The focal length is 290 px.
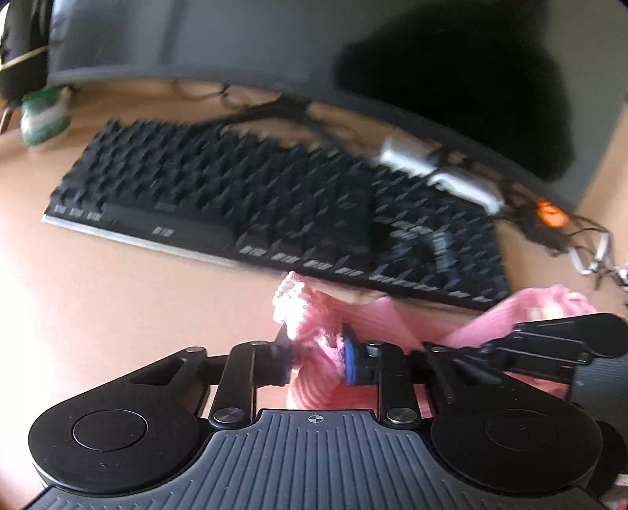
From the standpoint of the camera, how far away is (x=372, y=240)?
0.716 ft

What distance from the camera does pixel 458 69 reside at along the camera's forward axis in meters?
0.202

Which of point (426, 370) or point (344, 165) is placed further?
point (344, 165)

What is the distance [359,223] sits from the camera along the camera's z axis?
221 millimetres

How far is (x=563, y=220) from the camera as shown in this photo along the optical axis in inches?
12.83

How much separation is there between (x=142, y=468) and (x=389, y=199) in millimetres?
243

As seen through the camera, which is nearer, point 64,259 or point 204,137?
point 64,259

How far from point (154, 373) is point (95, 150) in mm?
259

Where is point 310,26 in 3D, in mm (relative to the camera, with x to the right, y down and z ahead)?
(-4, -211, 205)

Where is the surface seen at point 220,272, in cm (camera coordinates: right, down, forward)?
(-7.0, 1.0, 21.0)

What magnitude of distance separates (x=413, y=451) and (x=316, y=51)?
0.944 feet

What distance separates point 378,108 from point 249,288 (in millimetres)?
198

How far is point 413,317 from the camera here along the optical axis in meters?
0.213

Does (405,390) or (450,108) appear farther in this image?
(450,108)

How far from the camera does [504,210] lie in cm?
37.1

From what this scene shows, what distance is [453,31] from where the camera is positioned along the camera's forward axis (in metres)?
0.180

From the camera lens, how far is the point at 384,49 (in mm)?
209

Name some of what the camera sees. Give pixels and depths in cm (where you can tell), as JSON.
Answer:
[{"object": "wooden desk", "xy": [118, 306], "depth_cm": 17.2}, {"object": "black keyboard", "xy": [255, 196], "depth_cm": 21.6}, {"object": "pink ribbed garment", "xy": [377, 318]}]
